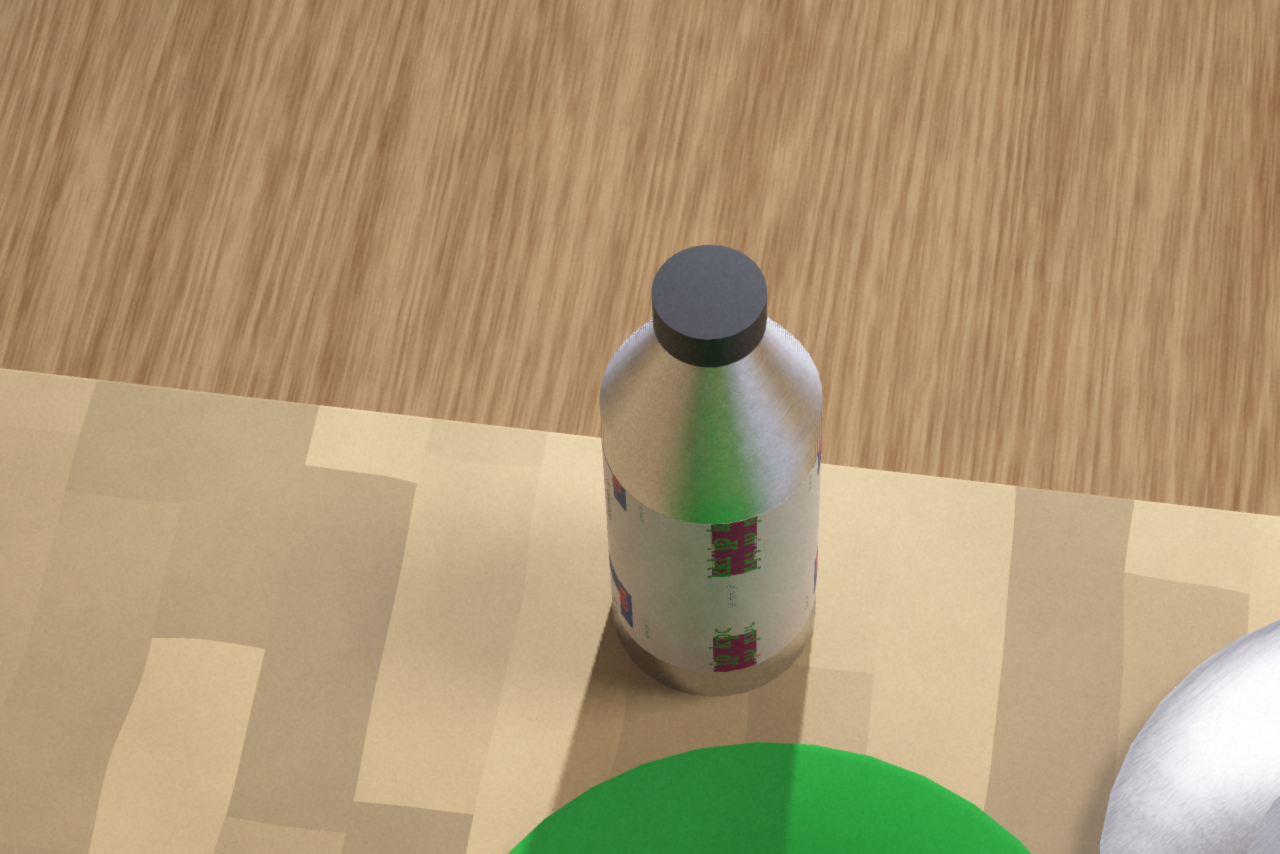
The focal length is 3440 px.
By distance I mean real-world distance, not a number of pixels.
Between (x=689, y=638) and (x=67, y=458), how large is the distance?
0.213 m

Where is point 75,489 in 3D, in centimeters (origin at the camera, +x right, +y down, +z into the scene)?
(-17.4, 1.9, 105.7)

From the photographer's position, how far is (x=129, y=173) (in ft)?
7.195

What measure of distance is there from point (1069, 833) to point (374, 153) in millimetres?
1280

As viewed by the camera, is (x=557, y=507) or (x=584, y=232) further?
(x=584, y=232)

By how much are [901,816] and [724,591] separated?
0.082 m

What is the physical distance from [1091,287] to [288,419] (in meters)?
1.129

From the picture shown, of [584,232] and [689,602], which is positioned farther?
[584,232]

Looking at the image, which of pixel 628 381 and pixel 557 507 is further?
pixel 557 507

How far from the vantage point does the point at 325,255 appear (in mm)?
2154

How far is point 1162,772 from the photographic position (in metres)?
0.980

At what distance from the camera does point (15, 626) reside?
1031 millimetres

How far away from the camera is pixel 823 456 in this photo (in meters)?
2.064

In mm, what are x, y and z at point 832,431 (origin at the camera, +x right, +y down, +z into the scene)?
(116, 3, 2073)

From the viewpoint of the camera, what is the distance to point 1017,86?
87.11 inches

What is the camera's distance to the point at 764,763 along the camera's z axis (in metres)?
0.977

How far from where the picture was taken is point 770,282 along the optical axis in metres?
2.134

